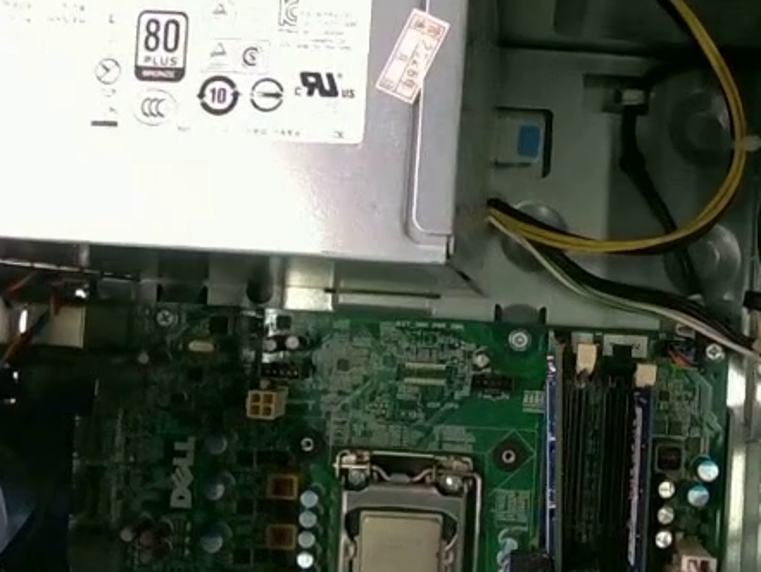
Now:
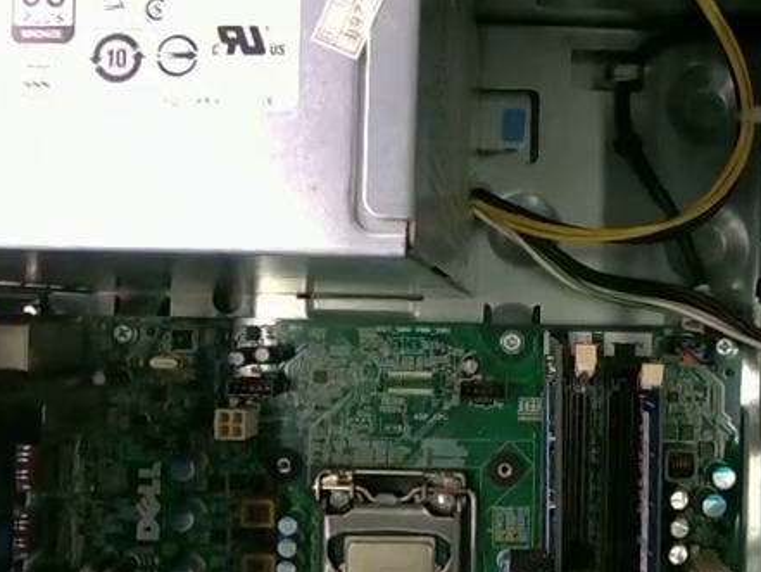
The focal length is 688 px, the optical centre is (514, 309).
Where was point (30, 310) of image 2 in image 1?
[80, 293]
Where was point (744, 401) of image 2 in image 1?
[730, 402]
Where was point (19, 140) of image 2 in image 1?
[137, 158]
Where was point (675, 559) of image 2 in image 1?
[661, 542]
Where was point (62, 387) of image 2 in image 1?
[110, 365]
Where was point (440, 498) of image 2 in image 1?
[449, 479]
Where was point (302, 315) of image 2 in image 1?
[328, 308]
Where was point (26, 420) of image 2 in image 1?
[79, 393]
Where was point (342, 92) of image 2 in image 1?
[399, 130]
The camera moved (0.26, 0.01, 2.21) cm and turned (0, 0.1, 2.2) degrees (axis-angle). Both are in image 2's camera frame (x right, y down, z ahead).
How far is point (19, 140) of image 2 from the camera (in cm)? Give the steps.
In image 1: (137, 158)
Lens distortion: small
Without the rotation = (137, 158) rotated by (0, -0.1, -2.2) degrees = (130, 172)
Parallax in x = 130 − 19 = 111 px
Pixels from centre = 130 − 514 = -384 px
Depth = (focal length × move right − pixels from centre × move ahead) / parallax = (688 × 0.26 − (-384) × 2.21) / 111 = (178.88 − (-848.64)) / 111 = 1027.52 / 111 = 9.3 cm
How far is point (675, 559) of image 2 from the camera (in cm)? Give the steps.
In image 1: (661, 542)
Lens distortion: small
Without the rotation = (661, 542) rotated by (0, -0.1, -2.2) degrees = (669, 536)
Parallax in y = 536 − 559 = -23 px
Pixels from centre = 536 − 309 = 227 px
Depth = (focal length × move down − pixels from centre × move ahead) / parallax = (688 × 0.01 − 227 × 2.21) / (-23) = (6.88 − 501.67) / (-23) = -494.79 / (-23) = 21.5 cm
